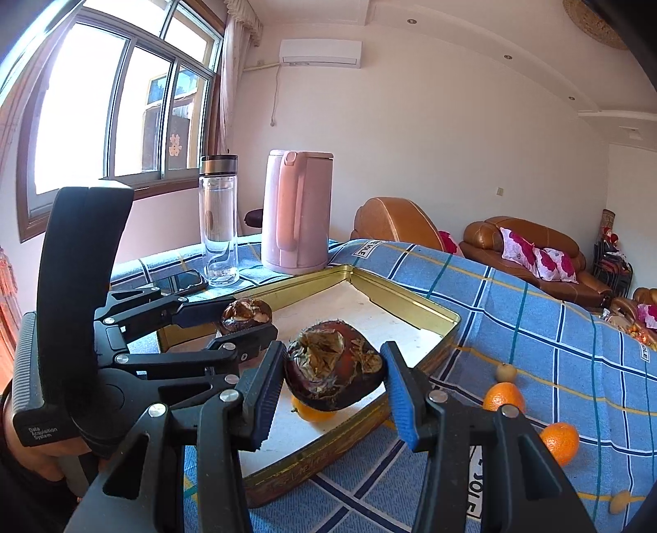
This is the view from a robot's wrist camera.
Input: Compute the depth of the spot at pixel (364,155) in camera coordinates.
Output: 223.6 cm
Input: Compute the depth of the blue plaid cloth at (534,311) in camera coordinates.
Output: 29.8 cm
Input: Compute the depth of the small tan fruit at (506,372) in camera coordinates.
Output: 22.0 cm
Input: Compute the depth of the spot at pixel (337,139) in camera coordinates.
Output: 217.7 cm
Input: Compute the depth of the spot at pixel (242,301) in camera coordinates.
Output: 17.5 cm
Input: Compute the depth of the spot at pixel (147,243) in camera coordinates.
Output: 121.6 cm
